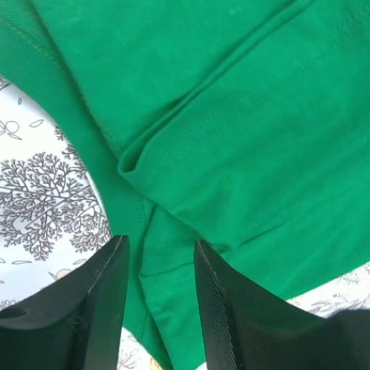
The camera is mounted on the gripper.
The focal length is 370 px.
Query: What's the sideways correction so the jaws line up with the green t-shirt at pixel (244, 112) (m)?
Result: 0.040 m right
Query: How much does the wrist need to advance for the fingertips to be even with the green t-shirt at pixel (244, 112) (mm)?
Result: around 59 mm
